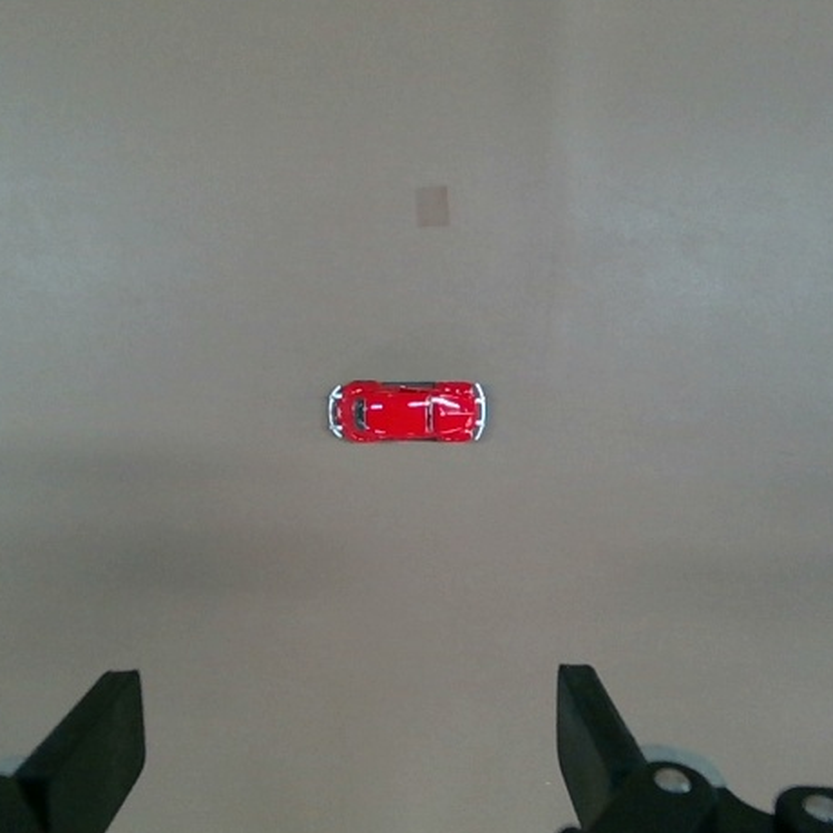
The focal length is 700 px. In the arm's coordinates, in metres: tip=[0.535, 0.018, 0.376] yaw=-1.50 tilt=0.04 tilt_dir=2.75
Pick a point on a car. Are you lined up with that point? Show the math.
Car: pixel (370, 411)
Where the gripper would land: (392, 441)
Error right in the image ≈ -0.015 m
Error up in the image ≈ 0.022 m
Image right, in the arm's axes = (cos(yaw), sin(yaw)) = (cos(-1.50), sin(-1.50)) = (0.071, -0.997)
Image up, in the arm's axes = (-sin(yaw), cos(yaw)) = (0.997, 0.071)
Move = error right × image right + error up × image up = -0.015 × (0.071, -0.997) + 0.022 × (0.997, 0.071) = (0.021, 0.017) m
New position = tip + move = (0.535, 0.018) + (0.021, 0.017) = (0.556, 0.035) m
Length of the move = √(0.021² + 0.017²) = 0.027 m
Lined up (within 0.02 m)? 0.027 ≥ 0.02, so no
